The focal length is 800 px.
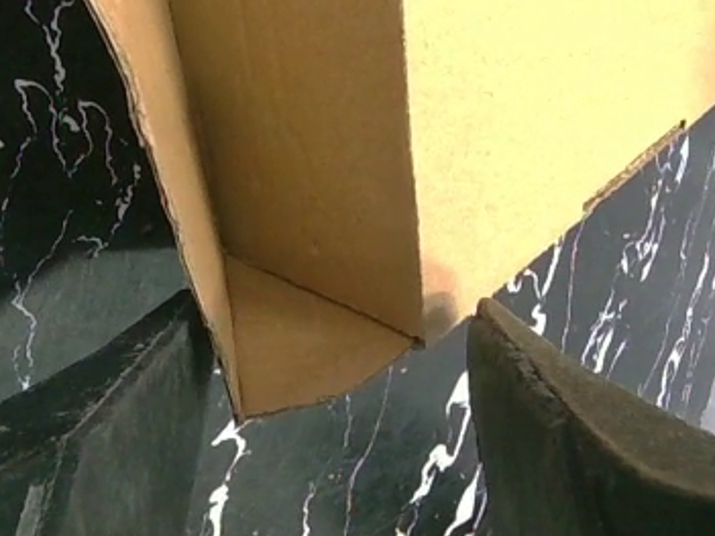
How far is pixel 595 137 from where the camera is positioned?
0.176 metres

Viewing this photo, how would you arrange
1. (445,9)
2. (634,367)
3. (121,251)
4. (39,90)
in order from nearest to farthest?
(445,9), (39,90), (121,251), (634,367)

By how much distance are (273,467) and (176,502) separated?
0.110 metres

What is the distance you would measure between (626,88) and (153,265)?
0.374 feet

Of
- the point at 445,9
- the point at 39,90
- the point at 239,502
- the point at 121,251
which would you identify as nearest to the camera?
the point at 445,9

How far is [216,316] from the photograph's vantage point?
141 mm

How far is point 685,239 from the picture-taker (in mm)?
456

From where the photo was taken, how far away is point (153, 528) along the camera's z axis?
0.356ft

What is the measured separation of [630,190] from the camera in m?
0.372

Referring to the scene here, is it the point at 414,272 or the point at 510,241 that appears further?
the point at 510,241

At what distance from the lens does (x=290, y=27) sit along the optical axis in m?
0.129

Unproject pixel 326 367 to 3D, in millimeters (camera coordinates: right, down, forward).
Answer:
(-5, 17, 142)

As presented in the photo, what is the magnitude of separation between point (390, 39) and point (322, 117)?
22 millimetres

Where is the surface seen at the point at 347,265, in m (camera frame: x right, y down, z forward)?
(-0.002, -0.001, 0.149)

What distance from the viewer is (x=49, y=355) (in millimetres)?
162

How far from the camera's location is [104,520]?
0.087m

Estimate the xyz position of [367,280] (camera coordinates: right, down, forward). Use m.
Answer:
(0.002, 0.002, 0.147)

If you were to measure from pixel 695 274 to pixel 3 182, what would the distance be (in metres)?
0.440

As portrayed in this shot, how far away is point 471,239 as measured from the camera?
14.7cm

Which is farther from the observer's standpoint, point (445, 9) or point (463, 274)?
point (463, 274)

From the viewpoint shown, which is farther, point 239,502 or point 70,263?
point 239,502

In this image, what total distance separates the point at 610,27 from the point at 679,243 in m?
0.310

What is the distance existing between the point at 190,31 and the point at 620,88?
0.317 feet
